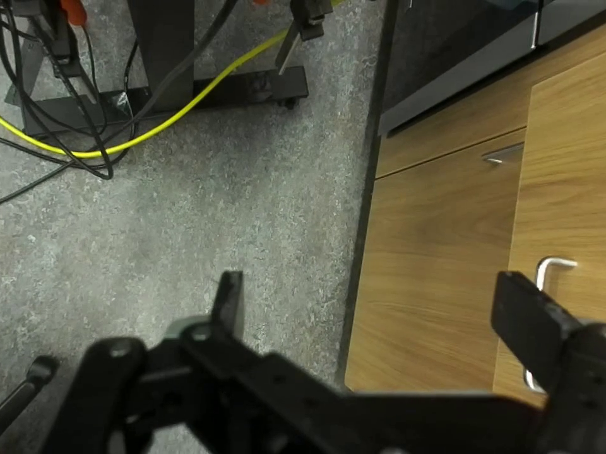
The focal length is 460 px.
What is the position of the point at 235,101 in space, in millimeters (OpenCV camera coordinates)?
(-147, -272, 992)

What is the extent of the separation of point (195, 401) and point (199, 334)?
1.8 cm

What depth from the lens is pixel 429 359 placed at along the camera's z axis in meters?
0.67

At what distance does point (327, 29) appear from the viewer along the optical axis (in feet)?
3.67

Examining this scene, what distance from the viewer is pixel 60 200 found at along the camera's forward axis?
3.262ft

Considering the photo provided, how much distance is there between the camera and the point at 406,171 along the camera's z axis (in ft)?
2.80

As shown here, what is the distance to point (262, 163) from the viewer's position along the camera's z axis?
106.7 centimetres

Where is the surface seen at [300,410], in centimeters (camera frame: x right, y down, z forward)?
(0.0, 3.3, 8.3)

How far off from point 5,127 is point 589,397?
1153 millimetres

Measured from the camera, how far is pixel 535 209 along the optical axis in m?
0.43

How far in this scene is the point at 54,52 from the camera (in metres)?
0.36

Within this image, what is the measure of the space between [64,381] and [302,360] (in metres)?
0.53

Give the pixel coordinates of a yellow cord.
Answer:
(88, 154)

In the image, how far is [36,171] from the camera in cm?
99.0

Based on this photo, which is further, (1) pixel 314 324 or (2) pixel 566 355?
(1) pixel 314 324

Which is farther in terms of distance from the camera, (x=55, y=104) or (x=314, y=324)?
(x=314, y=324)

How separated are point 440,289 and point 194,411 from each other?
60.3 cm

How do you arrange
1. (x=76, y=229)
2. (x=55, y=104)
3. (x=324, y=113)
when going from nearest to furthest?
(x=55, y=104), (x=76, y=229), (x=324, y=113)
